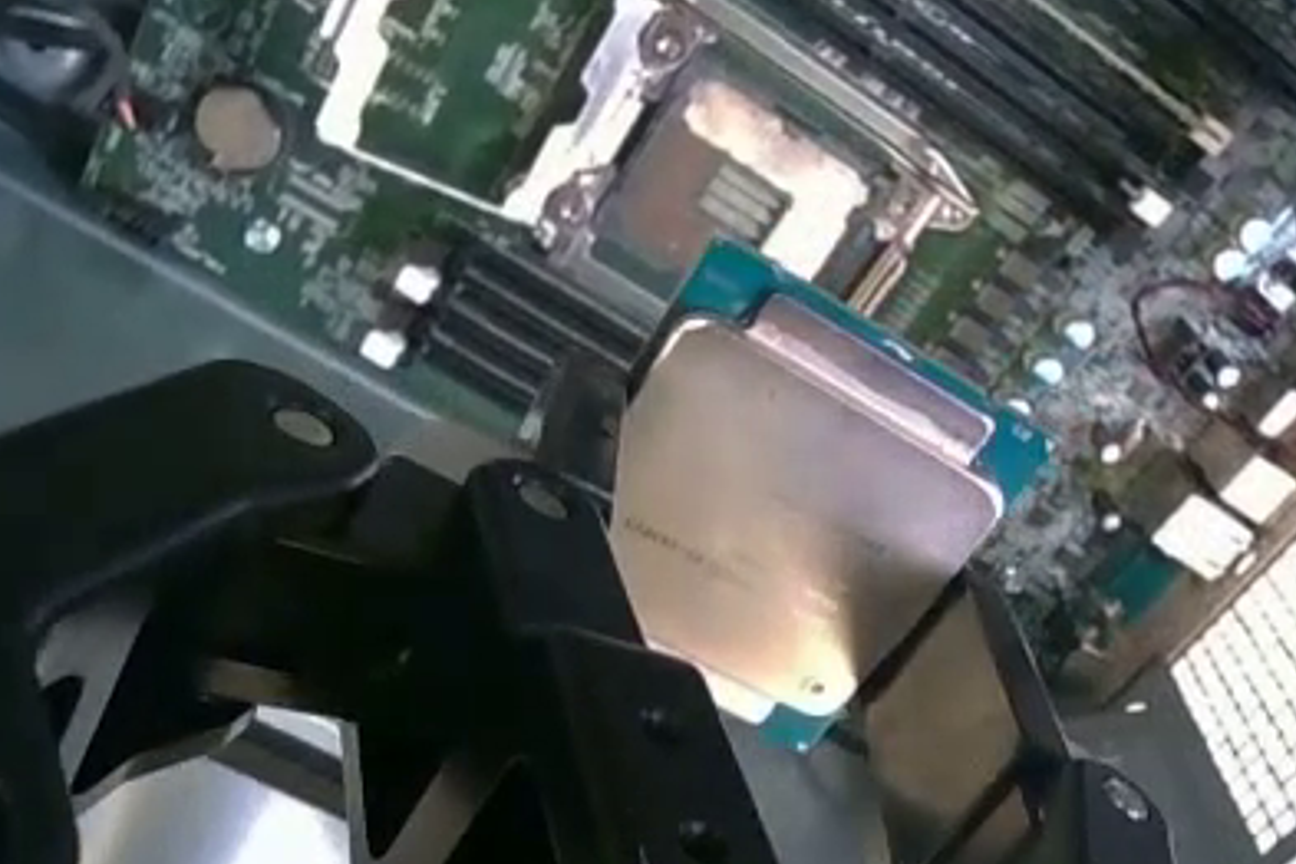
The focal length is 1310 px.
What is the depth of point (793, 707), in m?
0.159
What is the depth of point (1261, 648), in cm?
32.9
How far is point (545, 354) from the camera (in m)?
0.347
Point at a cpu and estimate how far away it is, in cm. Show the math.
Location: (796, 522)
Endpoints: (627, 407), (932, 598)
Apparent size = √((932 − 627)² + (598 − 407)²) = 360 px
Actual size ≈ 4.1 cm
Distance from the camera = focal length × actual size ÷ apparent size = 1310 × 4.1 ÷ 360 = 14.9 cm
